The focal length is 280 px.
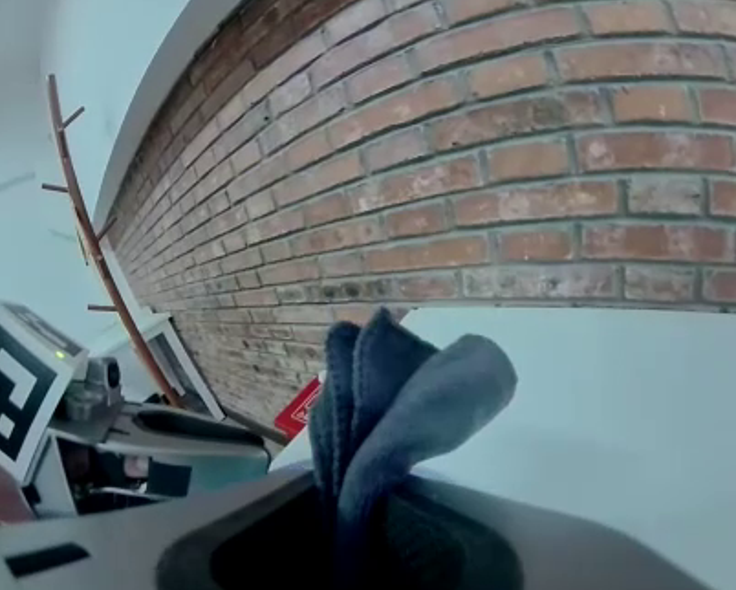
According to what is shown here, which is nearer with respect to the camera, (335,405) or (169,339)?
(335,405)

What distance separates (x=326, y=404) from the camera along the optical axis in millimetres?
97

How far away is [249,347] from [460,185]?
88.1 cm

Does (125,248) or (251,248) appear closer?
(251,248)

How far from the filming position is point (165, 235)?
0.983m

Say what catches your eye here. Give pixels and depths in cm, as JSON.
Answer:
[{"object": "bunched cloth", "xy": [390, 396], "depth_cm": 9.8}]

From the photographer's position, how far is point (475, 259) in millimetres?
439

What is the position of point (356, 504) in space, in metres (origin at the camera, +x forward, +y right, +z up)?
(0.076, -0.003, -0.069)

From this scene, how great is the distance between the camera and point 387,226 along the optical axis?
1.629ft

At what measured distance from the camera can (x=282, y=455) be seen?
250 mm

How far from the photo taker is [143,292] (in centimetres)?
150.7

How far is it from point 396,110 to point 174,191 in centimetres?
82.4

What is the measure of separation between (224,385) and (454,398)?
1540 mm

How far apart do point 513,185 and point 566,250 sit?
0.118m

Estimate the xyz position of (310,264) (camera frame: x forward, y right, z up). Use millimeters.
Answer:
(630, -132, 71)

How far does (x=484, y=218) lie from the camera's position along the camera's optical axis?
0.408 meters

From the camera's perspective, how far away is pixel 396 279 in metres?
0.529

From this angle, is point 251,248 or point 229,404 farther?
point 229,404
